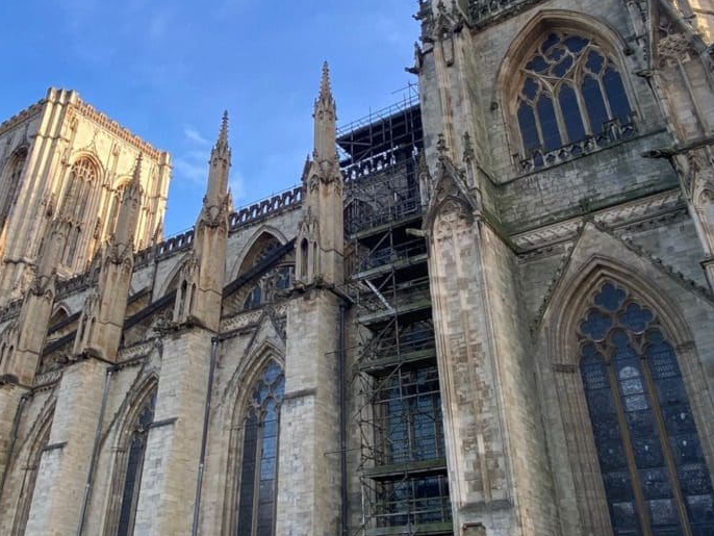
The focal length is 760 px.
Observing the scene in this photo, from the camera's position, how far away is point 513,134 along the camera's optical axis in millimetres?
19234

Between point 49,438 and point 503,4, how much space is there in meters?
19.3

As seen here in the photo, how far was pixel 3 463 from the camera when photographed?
2600 centimetres

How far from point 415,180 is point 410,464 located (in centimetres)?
949

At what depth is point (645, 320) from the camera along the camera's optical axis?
15368mm

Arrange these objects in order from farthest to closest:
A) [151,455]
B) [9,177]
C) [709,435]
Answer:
[9,177] > [151,455] > [709,435]

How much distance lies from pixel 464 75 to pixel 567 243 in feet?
17.9

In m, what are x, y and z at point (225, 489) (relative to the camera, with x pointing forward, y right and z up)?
(20.32, -3.48, -5.63)

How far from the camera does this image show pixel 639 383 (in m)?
15.1

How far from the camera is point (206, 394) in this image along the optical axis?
69.5 ft

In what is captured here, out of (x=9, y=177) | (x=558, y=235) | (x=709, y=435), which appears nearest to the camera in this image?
(x=709, y=435)

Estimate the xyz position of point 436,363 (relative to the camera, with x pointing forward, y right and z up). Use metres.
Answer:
(17.54, 1.73, -2.04)

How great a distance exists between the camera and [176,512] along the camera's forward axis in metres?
19.6

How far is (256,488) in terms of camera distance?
20.1m

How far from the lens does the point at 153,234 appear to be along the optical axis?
5582 cm

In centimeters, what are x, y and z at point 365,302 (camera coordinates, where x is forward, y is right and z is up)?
(1949, 17, -77)

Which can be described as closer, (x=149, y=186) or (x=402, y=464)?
(x=402, y=464)

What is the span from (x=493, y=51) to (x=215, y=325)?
11013mm

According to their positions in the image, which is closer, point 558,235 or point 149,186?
point 558,235

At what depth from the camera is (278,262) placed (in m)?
22.8

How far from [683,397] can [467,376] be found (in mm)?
3819

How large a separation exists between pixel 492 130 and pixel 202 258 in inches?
358

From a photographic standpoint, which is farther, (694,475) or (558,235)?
(558,235)
